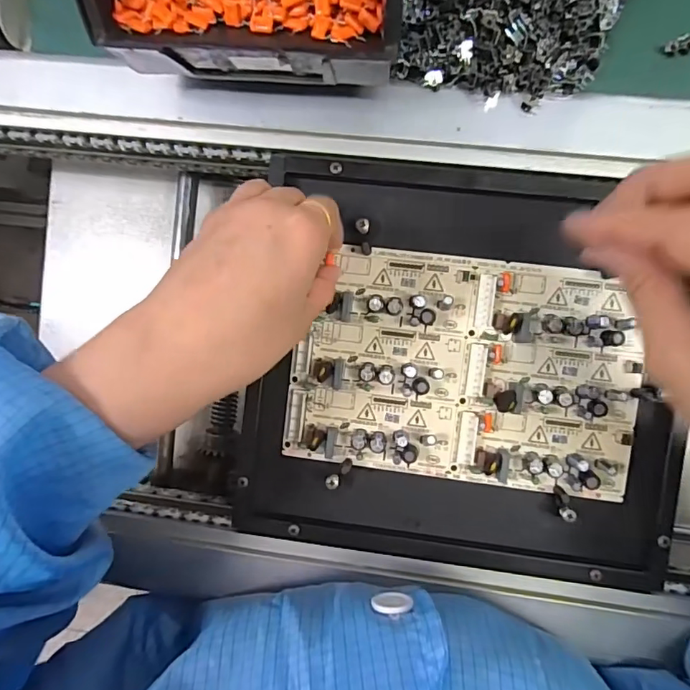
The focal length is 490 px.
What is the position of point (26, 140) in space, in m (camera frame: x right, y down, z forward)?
(-0.209, -0.134, 0.324)

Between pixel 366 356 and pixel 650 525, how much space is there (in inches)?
7.67

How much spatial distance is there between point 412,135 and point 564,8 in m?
0.099

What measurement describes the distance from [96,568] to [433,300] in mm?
231

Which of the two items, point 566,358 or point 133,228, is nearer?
point 566,358

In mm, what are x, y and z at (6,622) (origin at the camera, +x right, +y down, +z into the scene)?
(-143, 117, 208)

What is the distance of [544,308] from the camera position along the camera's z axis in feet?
0.974

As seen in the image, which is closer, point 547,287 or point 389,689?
point 389,689

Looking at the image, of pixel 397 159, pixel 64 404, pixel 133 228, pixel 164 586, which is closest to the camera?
pixel 64 404

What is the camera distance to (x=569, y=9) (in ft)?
0.859

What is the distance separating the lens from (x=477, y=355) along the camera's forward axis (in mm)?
300

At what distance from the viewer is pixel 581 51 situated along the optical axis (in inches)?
10.88

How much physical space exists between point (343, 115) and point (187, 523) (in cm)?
27.8

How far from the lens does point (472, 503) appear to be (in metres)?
0.307

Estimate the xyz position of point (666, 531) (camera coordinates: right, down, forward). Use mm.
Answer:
(187, 108, 286)

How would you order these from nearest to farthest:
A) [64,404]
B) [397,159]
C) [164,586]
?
[64,404] → [397,159] → [164,586]

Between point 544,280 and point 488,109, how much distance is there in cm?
10.5

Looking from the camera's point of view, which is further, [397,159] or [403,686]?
[397,159]

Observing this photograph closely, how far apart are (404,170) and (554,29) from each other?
10.6 centimetres

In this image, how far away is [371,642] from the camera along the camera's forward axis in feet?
0.700

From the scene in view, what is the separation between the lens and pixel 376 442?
0.303 m

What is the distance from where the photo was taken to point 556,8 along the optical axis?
0.262 meters

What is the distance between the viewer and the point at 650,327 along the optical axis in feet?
0.647
